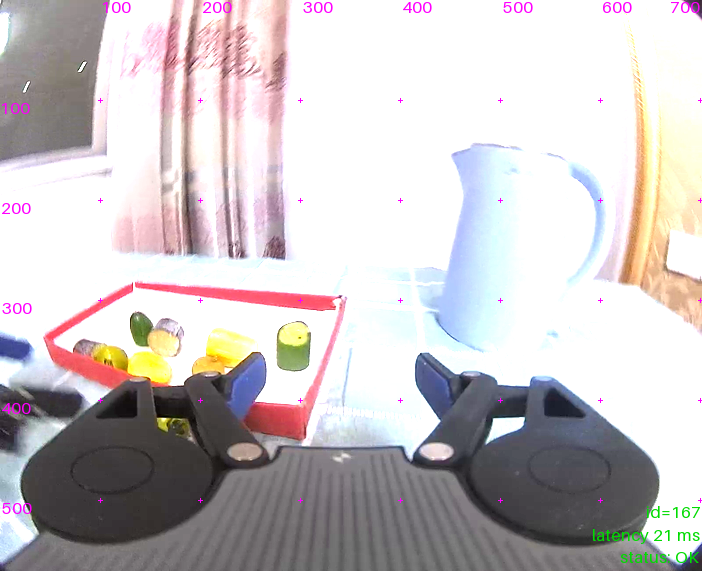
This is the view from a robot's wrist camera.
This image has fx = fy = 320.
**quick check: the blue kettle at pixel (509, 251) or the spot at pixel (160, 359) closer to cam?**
the spot at pixel (160, 359)

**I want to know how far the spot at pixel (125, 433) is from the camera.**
5.4 centimetres

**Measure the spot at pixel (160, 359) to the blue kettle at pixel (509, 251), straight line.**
35.9 centimetres

